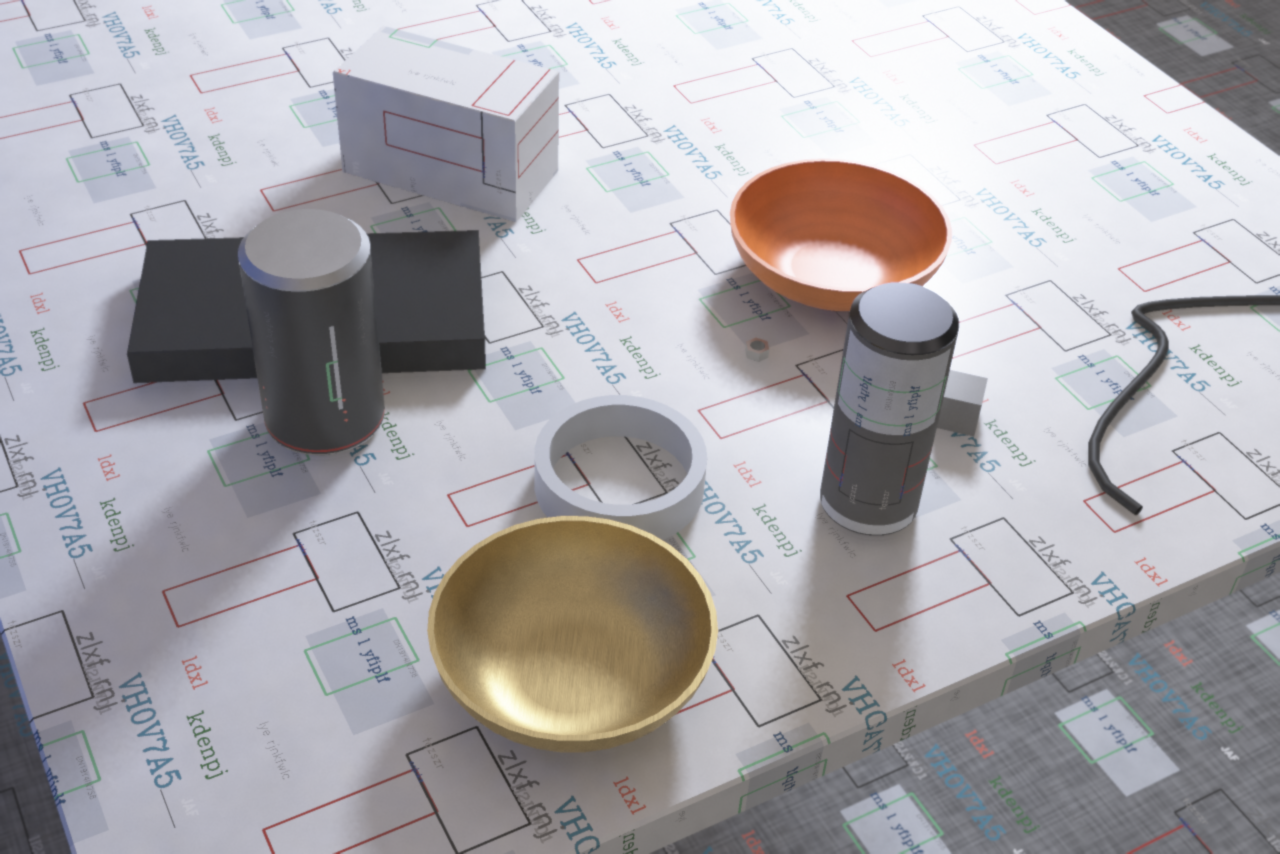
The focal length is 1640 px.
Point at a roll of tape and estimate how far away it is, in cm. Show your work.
Position in the image: (624, 423)
Edge pixels: (535, 445), (704, 478)
Size in pixels = sqrt((704 - 535)^2 + (478 - 445)^2) = 172 px
Actual size: about 9.1 cm
Distance = focal length * actual size / size in pixels = 1640 * 9.1 / 172 = 86.8 cm
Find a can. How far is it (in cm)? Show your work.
Position in the image: (887, 406)
Edge pixels: (835, 397), (938, 420)
Size in pixels = sqrt((938 - 835)^2 + (420 - 397)^2) = 106 px
Actual size: about 5.2 cm
Distance = focal length * actual size / size in pixels = 1640 * 5.2 / 106 = 80.5 cm
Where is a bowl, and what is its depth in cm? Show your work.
Position in the image: (837, 230)
Edge pixels: (731, 234), (951, 234)
Size in pixels = 951 - 731 = 220 px
Actual size: about 13.5 cm
Distance = focal length * actual size / size in pixels = 1640 * 13.5 / 220 = 100.6 cm
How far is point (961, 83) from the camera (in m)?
1.198
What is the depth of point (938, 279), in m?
1.027
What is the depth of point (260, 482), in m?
0.875
